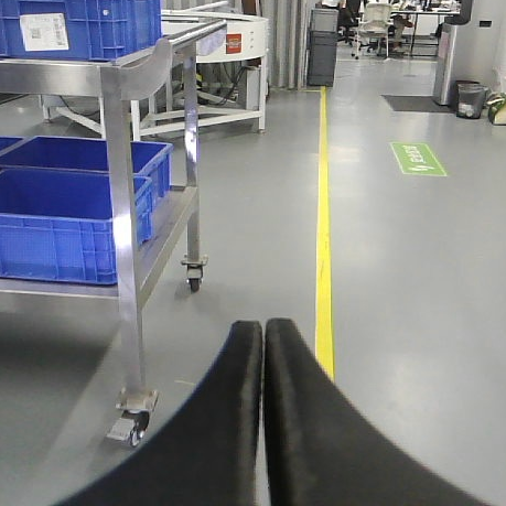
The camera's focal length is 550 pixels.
### How wide does the white label at (43,29) measure?
10 centimeters

